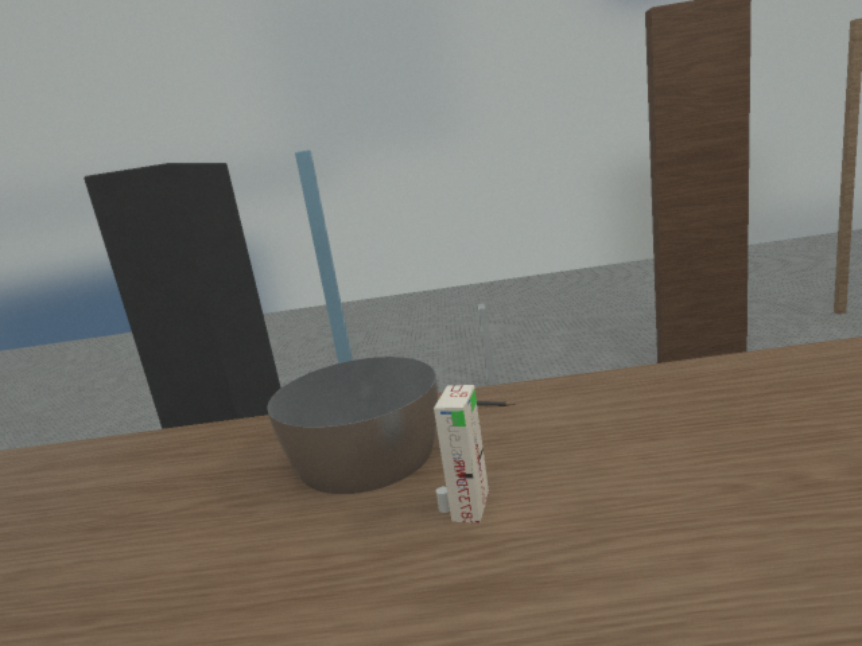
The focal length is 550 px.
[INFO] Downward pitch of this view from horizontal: 16 deg
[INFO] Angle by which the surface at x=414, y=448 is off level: 76 deg
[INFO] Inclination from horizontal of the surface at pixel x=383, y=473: 74 deg
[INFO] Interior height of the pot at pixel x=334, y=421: 100 mm
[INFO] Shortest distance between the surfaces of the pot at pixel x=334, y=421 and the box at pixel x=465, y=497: 64 mm
